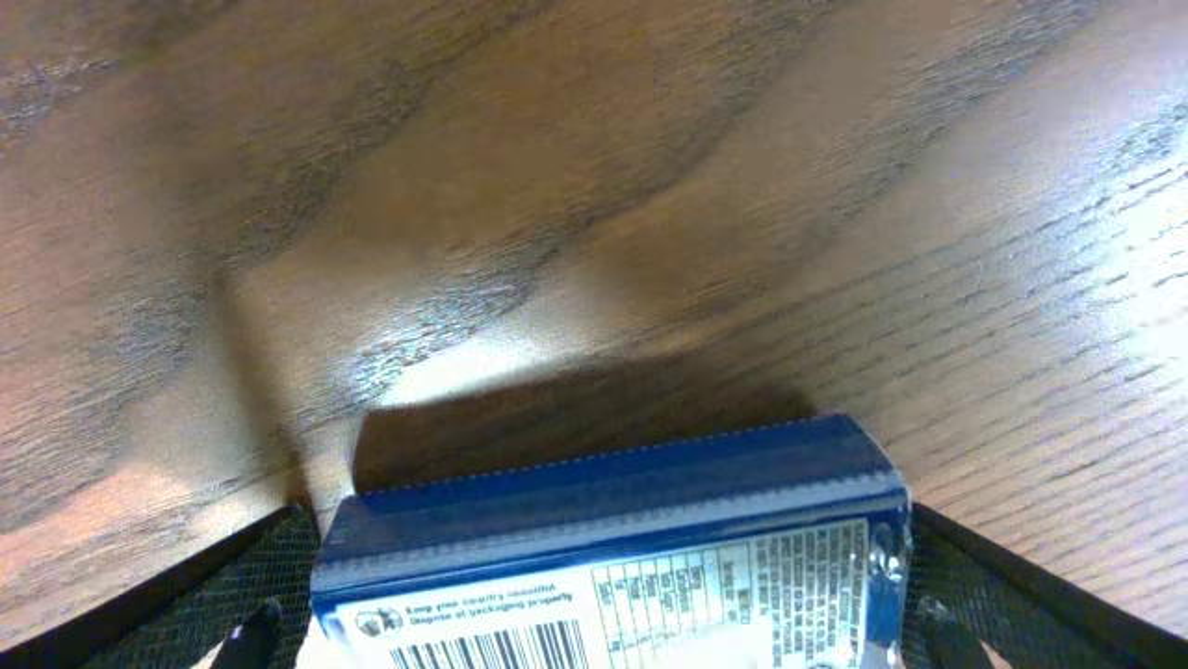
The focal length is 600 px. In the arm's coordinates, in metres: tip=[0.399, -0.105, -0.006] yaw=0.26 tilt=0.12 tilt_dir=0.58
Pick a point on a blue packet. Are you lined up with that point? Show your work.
Blue packet: pixel (702, 550)
Going straight down, the gripper lands at: (587, 553)
Offset right in the image: about 0.013 m
Offset up in the image: about 0.013 m
Image right, in the arm's axes = (cos(yaw), sin(yaw)) = (cos(0.26), sin(0.26)) = (0.966, 0.257)
Image up, in the arm's axes = (-sin(yaw), cos(yaw)) = (-0.257, 0.966)
Move = offset right * image right + offset up * image up = 0.013 * (0.966, 0.257) + 0.013 * (-0.257, 0.966) = (0.009, 0.016) m
Goal = tip + move = (0.399, -0.105) + (0.009, 0.016) = (0.408, -0.089) m
Distance to move = sqrt(0.009^2 + 0.016^2) = 0.018 m
Lined up (within 0.02 m)? 0.018 < 0.02, so yes
